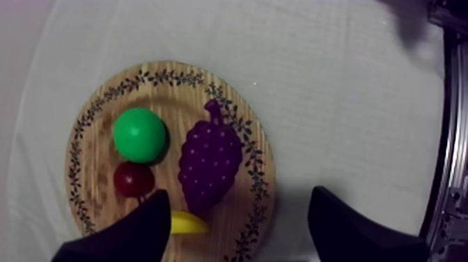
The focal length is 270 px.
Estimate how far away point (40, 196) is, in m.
0.401
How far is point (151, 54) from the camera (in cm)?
37.5
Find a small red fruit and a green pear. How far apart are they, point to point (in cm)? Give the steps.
Small red fruit: pixel (134, 179), depth ~ 31.9 cm
Green pear: pixel (139, 134), depth ~ 30.1 cm
Difference in the image plane ~ 5.9 cm
Depth difference = 31.9 - 30.1 = 1.8 cm
Distance = sqrt(difference in the image plane**2 + depth difference**2) = sqrt(5.9**2 + 1.8**2) = 6.2 cm
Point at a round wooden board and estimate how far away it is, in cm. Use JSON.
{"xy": [168, 76], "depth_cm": 35.8}
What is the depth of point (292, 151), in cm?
32.4
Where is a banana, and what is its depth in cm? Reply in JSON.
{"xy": [186, 222], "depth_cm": 31.5}
